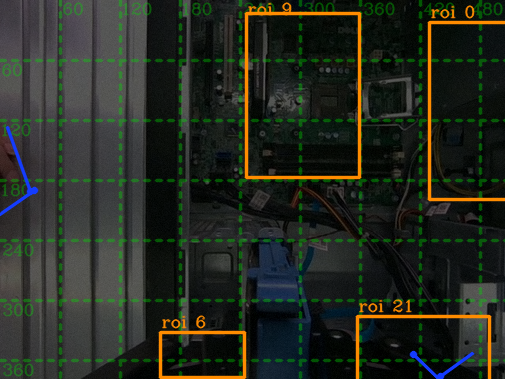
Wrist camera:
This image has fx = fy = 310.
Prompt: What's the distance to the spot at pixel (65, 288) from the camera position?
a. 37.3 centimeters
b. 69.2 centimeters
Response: a.

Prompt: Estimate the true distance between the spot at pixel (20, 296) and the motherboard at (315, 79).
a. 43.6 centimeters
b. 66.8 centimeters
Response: a.

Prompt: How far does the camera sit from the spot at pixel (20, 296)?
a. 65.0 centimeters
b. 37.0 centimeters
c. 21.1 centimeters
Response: b.

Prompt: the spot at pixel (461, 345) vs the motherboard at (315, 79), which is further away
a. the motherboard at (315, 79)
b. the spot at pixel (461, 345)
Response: a.

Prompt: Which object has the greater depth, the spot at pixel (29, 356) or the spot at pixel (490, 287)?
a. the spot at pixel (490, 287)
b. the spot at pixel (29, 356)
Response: b.

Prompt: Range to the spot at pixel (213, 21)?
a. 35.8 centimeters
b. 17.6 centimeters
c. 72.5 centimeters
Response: a.

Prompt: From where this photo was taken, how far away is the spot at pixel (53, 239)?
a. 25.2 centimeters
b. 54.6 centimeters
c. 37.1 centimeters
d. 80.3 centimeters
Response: c.

